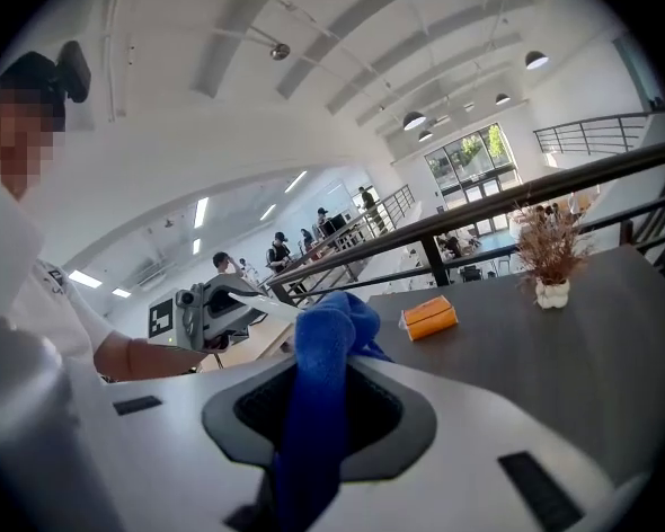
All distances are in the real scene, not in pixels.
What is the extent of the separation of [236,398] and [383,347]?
0.600 m

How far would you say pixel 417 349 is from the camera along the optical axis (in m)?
0.470

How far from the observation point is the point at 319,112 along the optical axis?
126.62 inches

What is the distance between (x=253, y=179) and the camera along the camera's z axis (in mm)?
1892

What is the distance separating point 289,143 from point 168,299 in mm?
2969

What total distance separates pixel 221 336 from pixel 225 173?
2017 mm

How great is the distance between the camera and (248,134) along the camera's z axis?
6.007 feet

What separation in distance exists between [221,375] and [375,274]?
10.530 feet

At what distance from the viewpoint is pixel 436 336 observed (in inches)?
18.60

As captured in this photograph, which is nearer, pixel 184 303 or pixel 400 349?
pixel 184 303

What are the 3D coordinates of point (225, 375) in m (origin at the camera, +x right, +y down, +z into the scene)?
(-0.049, 0.051, 0.062)

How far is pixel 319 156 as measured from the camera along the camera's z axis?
281.9cm

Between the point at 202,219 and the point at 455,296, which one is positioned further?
the point at 202,219

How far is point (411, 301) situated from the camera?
70.4 centimetres

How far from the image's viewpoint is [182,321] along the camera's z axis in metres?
0.182

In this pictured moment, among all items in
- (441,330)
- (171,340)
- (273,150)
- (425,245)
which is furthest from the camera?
(273,150)

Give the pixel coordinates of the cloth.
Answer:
(317, 409)

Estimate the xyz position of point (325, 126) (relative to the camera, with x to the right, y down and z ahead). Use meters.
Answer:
(-0.136, -3.118, 3.221)
